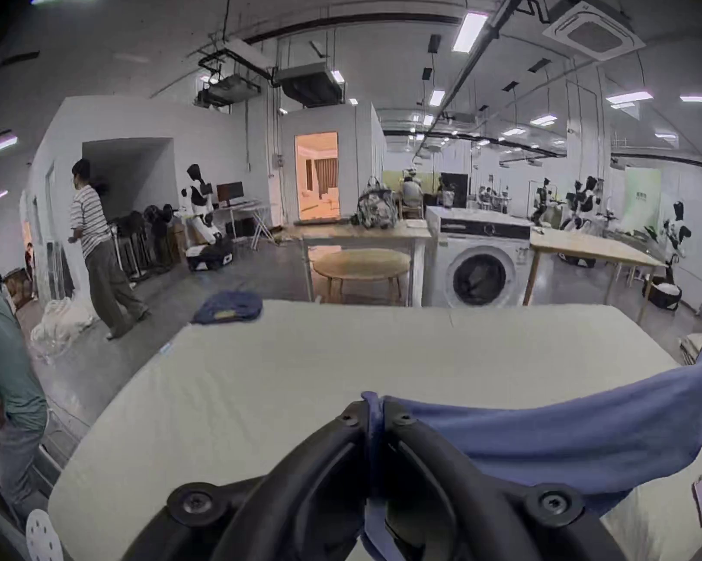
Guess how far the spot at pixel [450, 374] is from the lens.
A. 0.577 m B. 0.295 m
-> A
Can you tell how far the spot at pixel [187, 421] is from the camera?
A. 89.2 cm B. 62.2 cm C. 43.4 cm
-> C
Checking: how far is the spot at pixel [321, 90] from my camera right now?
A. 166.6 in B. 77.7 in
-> A
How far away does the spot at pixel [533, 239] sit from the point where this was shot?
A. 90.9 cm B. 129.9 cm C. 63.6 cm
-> B
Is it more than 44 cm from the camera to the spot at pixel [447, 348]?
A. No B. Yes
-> B
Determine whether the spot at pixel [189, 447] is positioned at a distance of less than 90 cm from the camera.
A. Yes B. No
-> A
